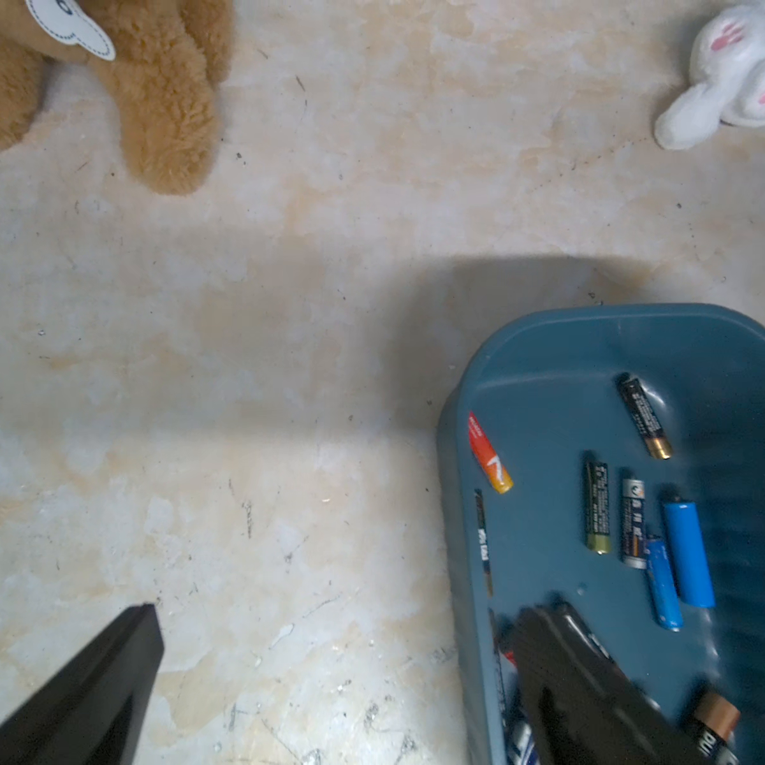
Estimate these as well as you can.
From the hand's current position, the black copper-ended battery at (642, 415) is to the right.
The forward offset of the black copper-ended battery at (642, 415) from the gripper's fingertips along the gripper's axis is 0.141 m.
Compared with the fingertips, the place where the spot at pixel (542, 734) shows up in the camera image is lower.
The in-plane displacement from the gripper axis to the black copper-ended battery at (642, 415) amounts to 0.162 m right and 0.034 m down.
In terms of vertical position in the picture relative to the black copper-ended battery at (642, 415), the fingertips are further down.
